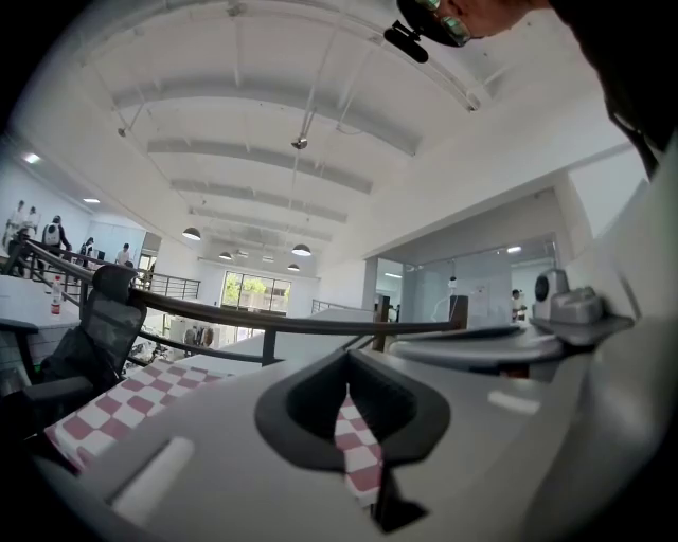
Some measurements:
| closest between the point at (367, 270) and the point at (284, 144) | The point at (284, 144) |
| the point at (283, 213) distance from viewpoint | 4.57 m |
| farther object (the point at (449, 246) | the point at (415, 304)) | The point at (415, 304) |
